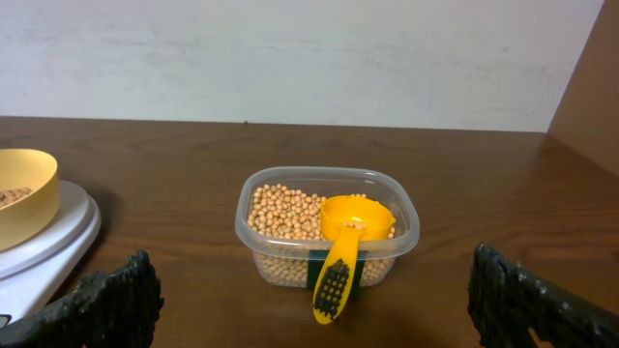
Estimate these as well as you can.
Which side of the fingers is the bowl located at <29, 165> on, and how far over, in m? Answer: 0.277 meters to the left.
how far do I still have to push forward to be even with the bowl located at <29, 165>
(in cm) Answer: Approx. 21.0 centimeters.
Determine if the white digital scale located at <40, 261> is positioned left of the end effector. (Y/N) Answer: Y.
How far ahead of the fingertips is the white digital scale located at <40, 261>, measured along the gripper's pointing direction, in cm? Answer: Approx. 13.8 centimeters.
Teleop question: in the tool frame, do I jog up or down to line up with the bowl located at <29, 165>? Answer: Down.
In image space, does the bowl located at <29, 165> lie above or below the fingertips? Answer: Above.
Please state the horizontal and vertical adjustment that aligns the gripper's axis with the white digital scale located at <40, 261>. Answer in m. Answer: 0.230 meters to the left, 0.110 meters down.
